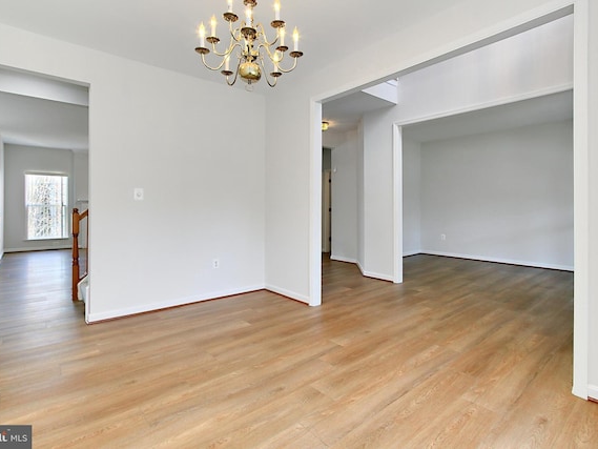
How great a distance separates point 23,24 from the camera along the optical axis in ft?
8.58

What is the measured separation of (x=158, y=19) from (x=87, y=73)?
1009mm

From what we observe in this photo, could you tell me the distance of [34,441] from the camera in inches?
59.1

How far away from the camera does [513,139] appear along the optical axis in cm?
637

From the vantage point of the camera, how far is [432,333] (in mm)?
2860

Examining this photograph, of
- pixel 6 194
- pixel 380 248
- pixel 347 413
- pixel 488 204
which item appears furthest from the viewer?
pixel 6 194

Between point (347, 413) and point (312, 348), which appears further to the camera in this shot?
point (312, 348)

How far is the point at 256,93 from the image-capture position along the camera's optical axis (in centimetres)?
419

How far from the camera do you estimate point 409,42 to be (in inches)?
105

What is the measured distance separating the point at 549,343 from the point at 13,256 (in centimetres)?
992

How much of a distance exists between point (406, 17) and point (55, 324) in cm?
407

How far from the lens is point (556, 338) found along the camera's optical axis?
274 centimetres

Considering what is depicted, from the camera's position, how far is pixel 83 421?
5.44 ft

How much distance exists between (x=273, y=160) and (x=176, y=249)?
5.37ft

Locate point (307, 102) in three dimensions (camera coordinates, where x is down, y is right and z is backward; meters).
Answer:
(-1.38, 0.09, -3.70)

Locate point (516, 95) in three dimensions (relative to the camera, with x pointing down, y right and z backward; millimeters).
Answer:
(-1489, 2505, -3790)

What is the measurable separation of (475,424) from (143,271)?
3.12 metres

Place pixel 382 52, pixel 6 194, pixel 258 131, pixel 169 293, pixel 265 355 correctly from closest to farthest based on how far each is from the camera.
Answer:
pixel 265 355
pixel 382 52
pixel 169 293
pixel 258 131
pixel 6 194

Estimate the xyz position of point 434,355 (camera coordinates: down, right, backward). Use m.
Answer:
(0.97, 1.00, -2.43)

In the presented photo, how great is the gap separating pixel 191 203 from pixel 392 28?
2.63 meters

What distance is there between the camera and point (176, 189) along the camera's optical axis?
3593 millimetres

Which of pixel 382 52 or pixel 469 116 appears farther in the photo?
pixel 469 116

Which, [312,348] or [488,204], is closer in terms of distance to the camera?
[312,348]
